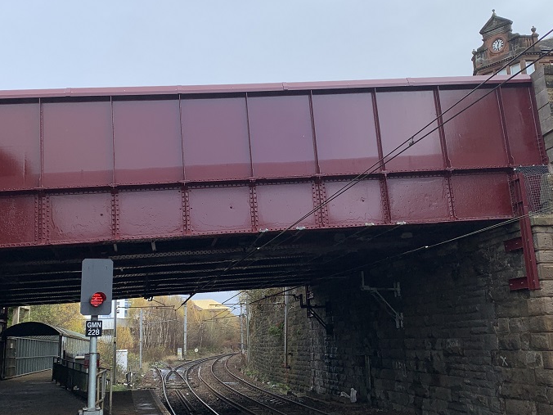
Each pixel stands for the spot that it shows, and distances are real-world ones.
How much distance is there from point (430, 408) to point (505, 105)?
855cm

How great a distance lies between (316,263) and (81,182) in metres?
9.28

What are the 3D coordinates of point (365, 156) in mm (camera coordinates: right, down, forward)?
(2035, -1170, 13773)

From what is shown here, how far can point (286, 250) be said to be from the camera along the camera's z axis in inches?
646

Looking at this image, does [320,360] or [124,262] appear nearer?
[124,262]

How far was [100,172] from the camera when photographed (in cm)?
1306

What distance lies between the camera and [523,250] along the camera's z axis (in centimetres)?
1294

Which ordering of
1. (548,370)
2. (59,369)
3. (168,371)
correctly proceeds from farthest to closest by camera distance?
1. (168,371)
2. (59,369)
3. (548,370)

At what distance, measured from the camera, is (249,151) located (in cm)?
1353

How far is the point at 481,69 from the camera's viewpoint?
47.4 metres

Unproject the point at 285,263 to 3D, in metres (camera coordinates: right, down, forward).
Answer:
(0.30, 1.89, 19.94)

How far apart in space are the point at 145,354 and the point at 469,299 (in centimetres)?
6512

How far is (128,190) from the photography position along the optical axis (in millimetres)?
13144

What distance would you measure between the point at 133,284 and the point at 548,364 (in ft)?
53.1

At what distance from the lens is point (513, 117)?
1404cm

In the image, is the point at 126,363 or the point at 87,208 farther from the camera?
the point at 126,363

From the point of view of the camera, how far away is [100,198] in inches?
514

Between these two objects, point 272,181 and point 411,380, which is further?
point 411,380

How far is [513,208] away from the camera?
1360cm

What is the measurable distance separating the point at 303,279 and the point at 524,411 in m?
12.0

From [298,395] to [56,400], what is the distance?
1173 cm

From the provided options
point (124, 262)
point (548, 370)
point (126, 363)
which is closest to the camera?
point (548, 370)

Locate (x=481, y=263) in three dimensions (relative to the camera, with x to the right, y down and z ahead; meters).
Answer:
(4.89, 1.33, 14.47)
